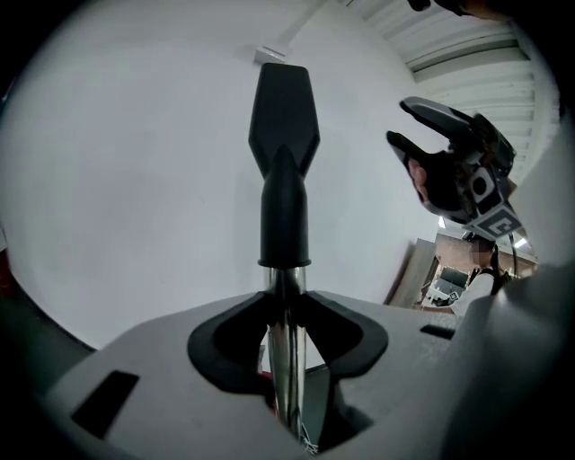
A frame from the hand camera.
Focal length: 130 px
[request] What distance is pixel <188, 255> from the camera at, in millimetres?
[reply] Approximately 278 millimetres.
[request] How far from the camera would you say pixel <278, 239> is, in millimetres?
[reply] Maybe 100 millimetres.
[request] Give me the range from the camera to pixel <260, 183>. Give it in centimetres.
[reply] It's 31.1 centimetres away.
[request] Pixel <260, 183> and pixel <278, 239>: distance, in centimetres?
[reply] About 24.6 centimetres, straight-line.
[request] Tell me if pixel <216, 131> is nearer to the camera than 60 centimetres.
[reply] Yes.
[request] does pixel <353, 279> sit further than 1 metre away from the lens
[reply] No.
